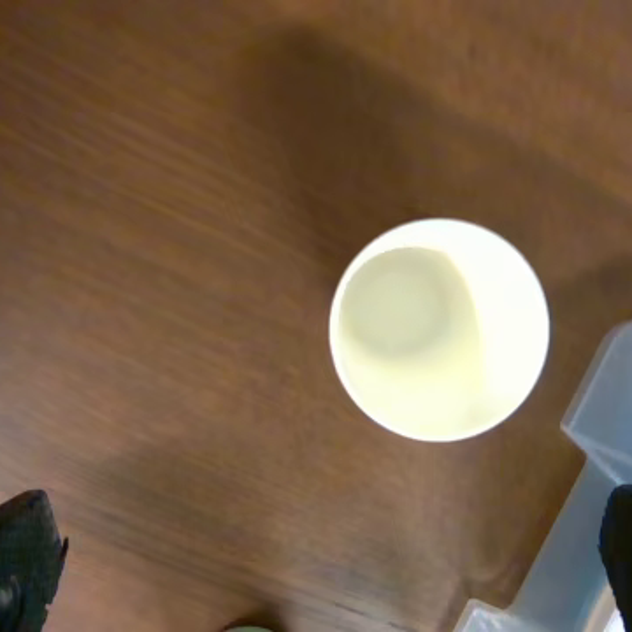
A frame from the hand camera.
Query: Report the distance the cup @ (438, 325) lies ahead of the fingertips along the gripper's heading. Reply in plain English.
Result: For the fingertips to be even with the cup @ (438, 325), the arm must advance 0.179 metres.
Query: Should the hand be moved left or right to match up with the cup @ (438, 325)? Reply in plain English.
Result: With respect to the fingers, the cup @ (438, 325) is located on the right.
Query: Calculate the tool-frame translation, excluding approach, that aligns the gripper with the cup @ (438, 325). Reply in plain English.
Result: Aligning the claw with the cup @ (438, 325) in the gripper's own frame takes 0.049 metres right and 0.055 metres down.
